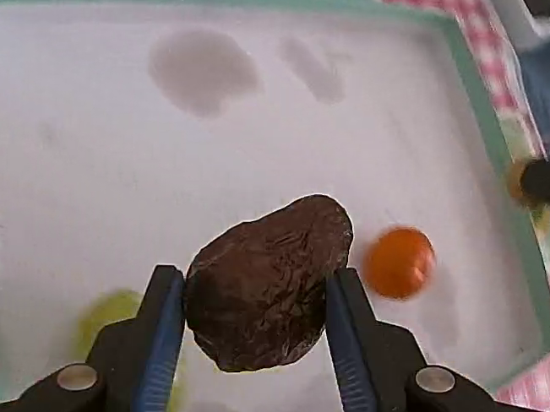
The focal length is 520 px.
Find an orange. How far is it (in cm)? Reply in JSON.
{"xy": [399, 263], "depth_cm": 23.0}
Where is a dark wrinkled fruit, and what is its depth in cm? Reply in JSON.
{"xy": [270, 301], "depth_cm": 10.6}
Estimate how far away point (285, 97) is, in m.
0.273
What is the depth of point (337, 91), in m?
0.290
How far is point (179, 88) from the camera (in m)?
0.250
